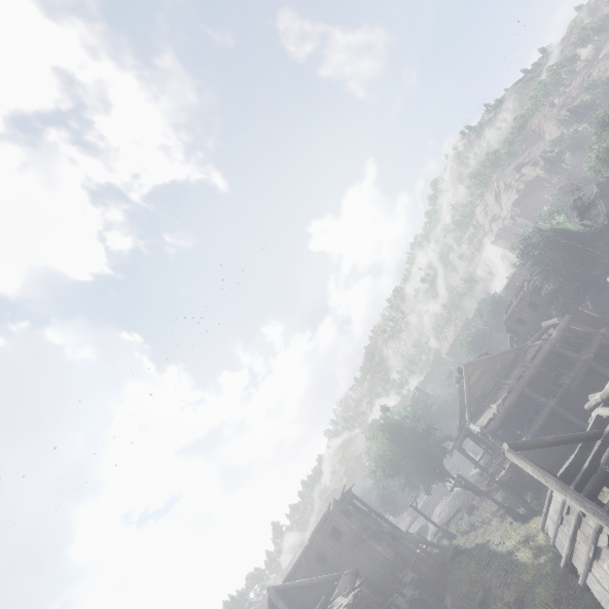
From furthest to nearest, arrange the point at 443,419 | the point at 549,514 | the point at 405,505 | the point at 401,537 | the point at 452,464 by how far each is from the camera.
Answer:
the point at 405,505, the point at 443,419, the point at 452,464, the point at 401,537, the point at 549,514

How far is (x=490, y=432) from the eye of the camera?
83.1 ft

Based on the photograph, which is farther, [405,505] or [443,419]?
[405,505]

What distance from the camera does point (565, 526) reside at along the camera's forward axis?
1468cm

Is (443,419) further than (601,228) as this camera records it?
Yes

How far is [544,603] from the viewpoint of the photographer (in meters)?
15.7

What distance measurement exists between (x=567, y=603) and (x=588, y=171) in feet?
141

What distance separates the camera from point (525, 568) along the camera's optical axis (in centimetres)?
1907

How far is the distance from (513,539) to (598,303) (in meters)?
25.7

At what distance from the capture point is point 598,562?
37.4ft

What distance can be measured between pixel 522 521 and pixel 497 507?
6.30m

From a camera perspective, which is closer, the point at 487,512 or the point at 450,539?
the point at 487,512

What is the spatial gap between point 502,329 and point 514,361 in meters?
57.9

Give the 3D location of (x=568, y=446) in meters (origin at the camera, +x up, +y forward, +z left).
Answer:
(-10.86, 24.97, -20.05)

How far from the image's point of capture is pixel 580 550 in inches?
500

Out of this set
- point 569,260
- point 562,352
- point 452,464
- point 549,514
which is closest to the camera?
point 549,514

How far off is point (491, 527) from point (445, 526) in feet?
45.5

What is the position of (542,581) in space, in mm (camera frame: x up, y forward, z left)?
(-14273, 16797, -12257)

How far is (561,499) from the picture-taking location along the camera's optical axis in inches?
635

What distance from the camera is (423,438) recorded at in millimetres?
39101

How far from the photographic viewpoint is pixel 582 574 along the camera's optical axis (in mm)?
11774

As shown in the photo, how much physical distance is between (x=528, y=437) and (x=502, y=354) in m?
7.30

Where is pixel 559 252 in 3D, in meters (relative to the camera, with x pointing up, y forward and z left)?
(4.92, 31.86, -24.48)
